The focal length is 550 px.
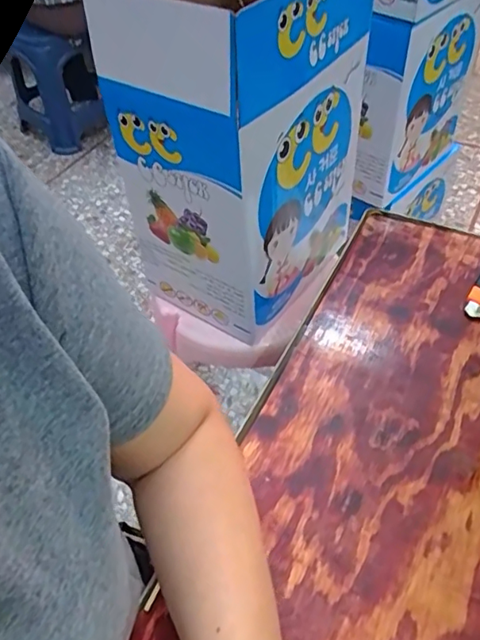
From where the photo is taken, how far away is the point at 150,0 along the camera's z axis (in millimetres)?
560

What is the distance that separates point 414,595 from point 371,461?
11.3 centimetres

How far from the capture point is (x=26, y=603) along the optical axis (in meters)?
0.214

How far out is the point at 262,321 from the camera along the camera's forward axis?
0.849 metres

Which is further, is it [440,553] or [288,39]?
[288,39]

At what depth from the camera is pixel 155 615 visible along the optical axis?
426 mm

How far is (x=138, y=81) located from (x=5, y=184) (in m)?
0.453

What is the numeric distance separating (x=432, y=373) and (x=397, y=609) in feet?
0.758

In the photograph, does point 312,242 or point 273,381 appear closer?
point 273,381

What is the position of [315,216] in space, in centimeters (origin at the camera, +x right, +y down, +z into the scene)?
(11.6, -15.9, 83.7)

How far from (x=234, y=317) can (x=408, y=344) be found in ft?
1.009

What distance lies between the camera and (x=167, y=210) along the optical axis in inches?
29.84

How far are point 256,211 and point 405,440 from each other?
337 mm

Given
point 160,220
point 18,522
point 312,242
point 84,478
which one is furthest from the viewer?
point 312,242

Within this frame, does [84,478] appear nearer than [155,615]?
Yes

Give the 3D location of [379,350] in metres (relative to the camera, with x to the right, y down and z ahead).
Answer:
(0.151, 0.032, 0.592)

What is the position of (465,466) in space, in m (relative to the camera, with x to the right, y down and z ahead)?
(0.201, 0.131, 0.493)

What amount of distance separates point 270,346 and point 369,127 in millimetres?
524

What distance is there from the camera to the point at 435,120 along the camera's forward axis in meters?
1.182

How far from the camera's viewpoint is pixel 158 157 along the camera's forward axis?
2.283 ft

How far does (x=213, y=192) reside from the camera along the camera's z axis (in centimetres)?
67.2

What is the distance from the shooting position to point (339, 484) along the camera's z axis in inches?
19.14

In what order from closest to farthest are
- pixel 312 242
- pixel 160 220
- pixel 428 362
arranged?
pixel 428 362, pixel 160 220, pixel 312 242
